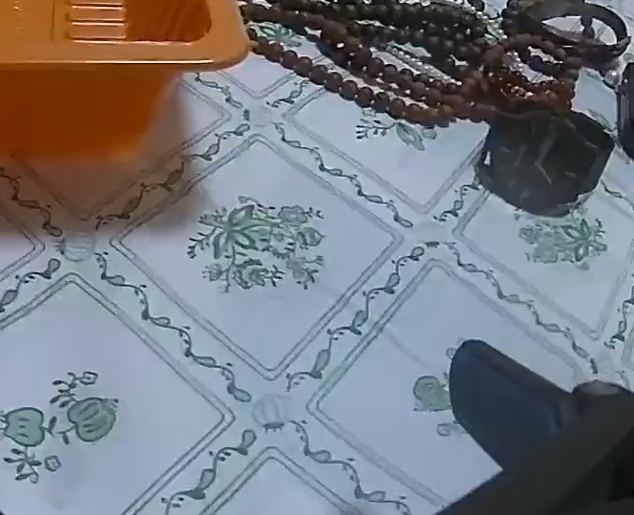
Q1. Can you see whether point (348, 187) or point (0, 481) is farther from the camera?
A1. point (348, 187)

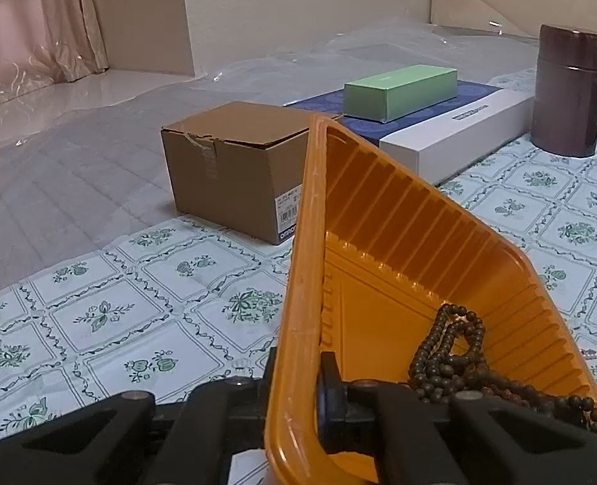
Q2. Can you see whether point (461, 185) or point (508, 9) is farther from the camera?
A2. point (508, 9)

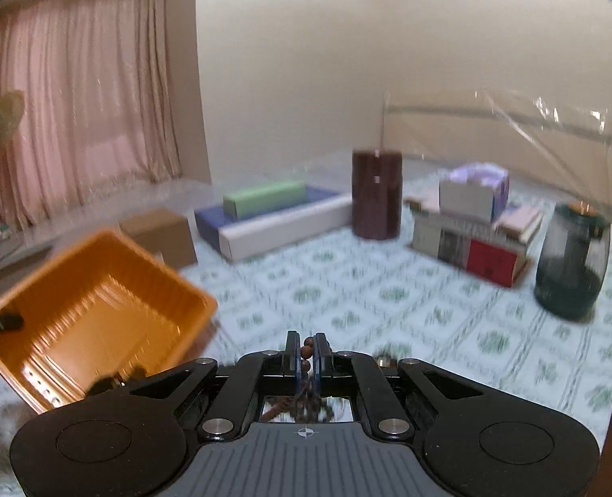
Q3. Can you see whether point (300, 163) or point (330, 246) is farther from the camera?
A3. point (300, 163)

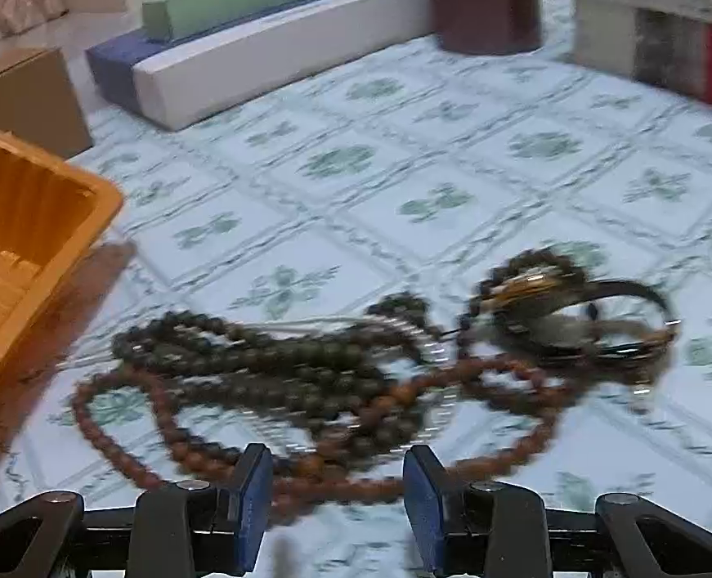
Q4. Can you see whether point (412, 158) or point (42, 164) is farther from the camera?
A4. point (412, 158)

